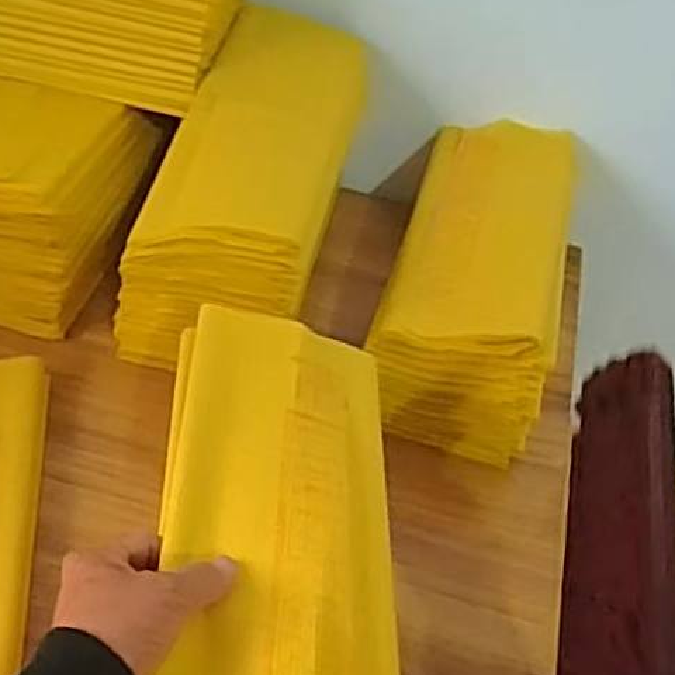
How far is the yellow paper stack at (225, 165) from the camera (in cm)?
74.0
